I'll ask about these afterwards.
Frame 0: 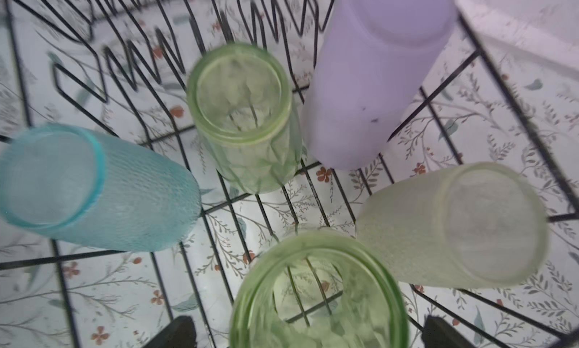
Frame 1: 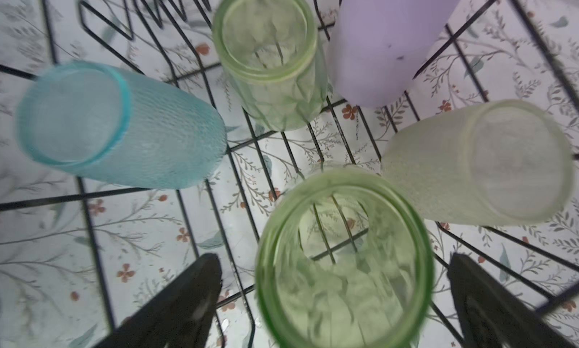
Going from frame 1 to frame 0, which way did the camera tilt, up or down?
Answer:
Up
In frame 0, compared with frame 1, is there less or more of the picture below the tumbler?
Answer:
Less
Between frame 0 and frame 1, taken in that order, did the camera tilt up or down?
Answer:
Down
